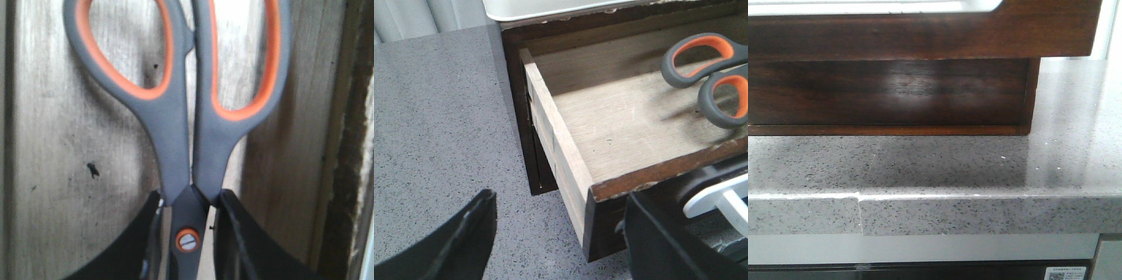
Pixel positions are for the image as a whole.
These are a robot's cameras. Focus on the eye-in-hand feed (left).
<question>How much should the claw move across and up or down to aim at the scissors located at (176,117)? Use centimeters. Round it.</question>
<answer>Left: 1 cm / up: 4 cm</answer>
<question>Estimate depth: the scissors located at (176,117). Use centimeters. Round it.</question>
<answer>~11 cm</answer>
